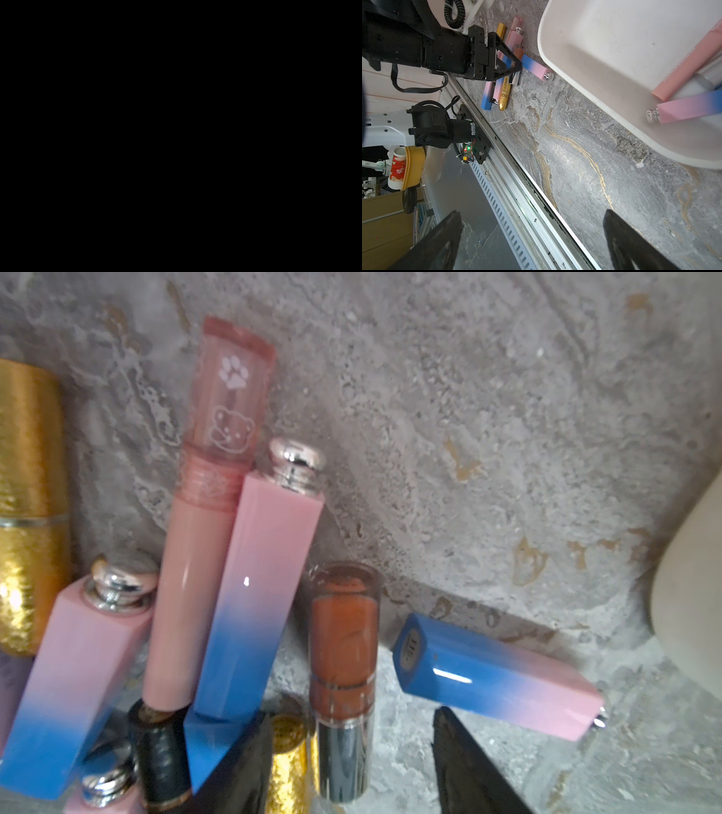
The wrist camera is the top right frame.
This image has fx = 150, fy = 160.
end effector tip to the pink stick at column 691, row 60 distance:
19.9 centimeters.
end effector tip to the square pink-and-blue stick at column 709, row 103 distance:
18.2 centimeters.
